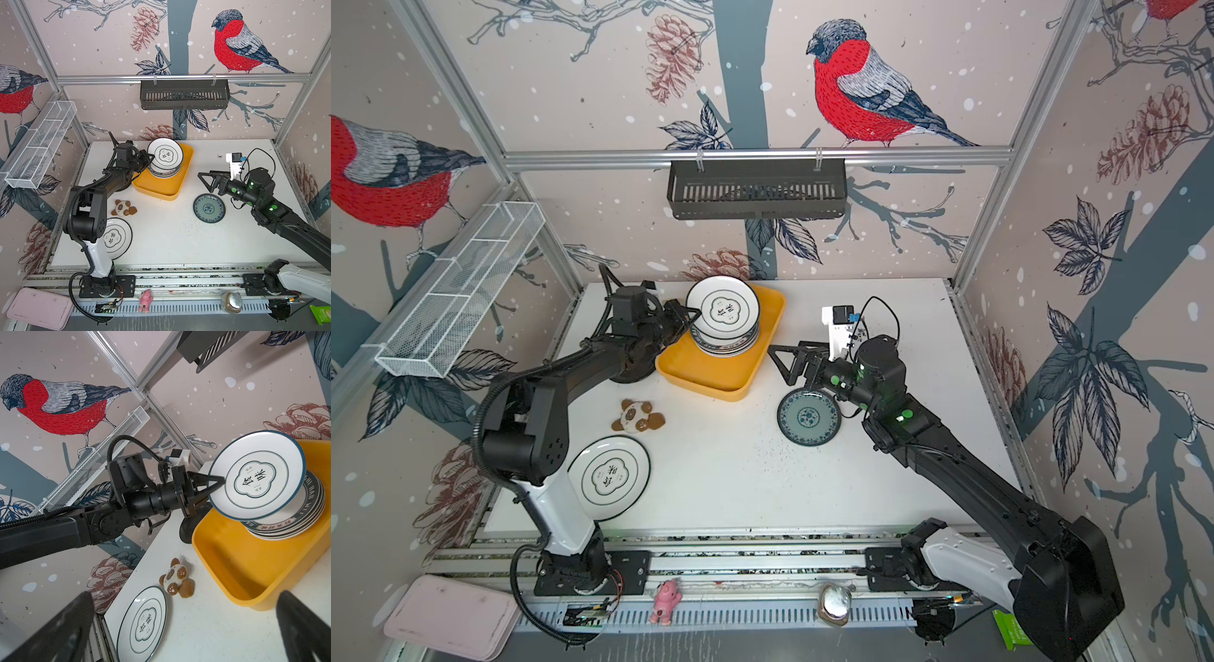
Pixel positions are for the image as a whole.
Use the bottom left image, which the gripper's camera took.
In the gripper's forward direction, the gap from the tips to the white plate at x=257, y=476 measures 27.7 centimeters.
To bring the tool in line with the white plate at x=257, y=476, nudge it right.
